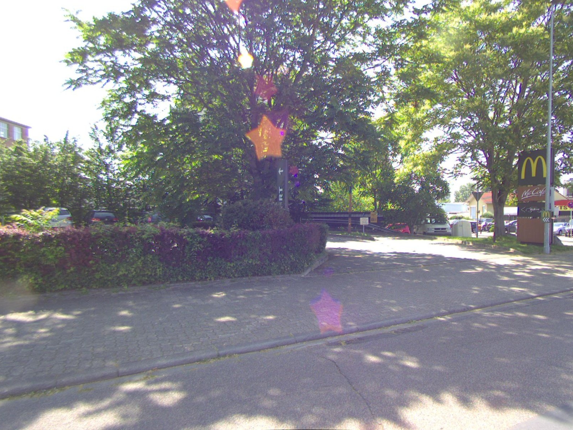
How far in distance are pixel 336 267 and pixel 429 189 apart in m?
19.7

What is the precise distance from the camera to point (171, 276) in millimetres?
7150

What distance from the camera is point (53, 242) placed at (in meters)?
6.26

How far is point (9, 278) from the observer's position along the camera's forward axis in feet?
19.6

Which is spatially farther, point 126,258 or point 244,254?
point 244,254

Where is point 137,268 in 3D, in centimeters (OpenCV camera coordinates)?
(-279, 97, 683)

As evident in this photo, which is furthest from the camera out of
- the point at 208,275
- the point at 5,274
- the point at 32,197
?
the point at 32,197

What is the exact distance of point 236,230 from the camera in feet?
25.6

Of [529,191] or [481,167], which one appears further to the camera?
[481,167]

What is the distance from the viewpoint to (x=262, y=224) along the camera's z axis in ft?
28.3

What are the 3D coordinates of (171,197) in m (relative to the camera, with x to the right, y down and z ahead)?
(-3.88, -0.55, 12.30)

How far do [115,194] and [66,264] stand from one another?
2287cm

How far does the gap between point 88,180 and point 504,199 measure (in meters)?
28.9

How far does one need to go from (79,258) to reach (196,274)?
2040 millimetres

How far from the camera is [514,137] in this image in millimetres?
15131

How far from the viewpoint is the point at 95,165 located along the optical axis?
26984 millimetres

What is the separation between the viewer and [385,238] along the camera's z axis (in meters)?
21.1

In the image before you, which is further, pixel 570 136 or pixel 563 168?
pixel 570 136

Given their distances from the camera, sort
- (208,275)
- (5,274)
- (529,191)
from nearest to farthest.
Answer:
(5,274)
(208,275)
(529,191)

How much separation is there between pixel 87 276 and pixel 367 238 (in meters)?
16.6

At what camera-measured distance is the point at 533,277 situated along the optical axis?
28.6ft

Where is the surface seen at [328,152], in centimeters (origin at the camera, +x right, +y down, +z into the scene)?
(122, -174, 1016)

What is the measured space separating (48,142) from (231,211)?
25309 mm
